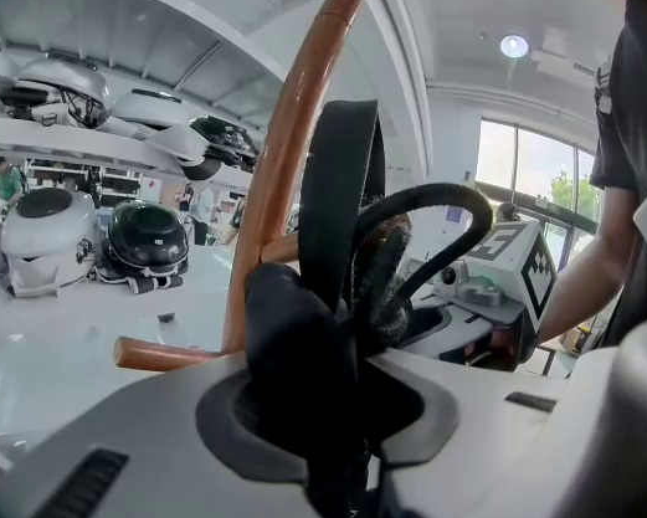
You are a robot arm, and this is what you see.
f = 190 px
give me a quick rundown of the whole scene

A gripper is up close to a brown wooden pole with pegs, with dark straps or loops right in front of it. White and black rounded devices sit on a white table and a shelf to the left. On the right there's a person in dark clothing next to a white device with black-and-white markers, with big windows behind.

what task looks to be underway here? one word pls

Hanging

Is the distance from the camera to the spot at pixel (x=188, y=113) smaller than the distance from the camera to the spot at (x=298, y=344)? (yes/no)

no

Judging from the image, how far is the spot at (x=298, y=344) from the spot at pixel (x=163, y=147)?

0.524 meters

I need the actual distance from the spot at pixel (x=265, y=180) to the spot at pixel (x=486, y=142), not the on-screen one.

5.850 meters

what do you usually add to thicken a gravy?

Flour or cornstarch

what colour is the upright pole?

The pole is a reddish brown.

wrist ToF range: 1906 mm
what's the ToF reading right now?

1906 mm

